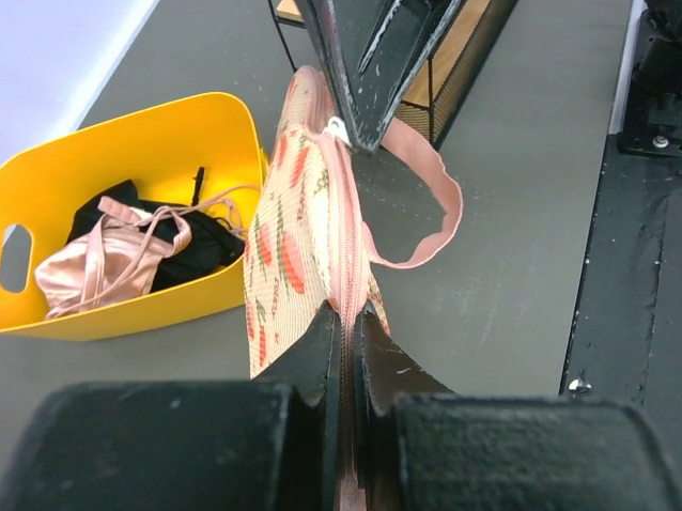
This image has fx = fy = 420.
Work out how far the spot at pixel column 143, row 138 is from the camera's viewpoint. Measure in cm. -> Roughly 47.0 cm.
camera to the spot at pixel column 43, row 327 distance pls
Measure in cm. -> Roughly 37.8 cm from the viewpoint.
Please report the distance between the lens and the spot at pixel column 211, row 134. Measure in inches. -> Somewhere near 18.7 in.
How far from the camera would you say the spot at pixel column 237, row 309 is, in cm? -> Depth: 46.2 cm.
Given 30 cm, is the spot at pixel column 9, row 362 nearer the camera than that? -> Nope
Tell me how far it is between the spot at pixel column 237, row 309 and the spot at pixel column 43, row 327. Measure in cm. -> My estimate is 17.8 cm.
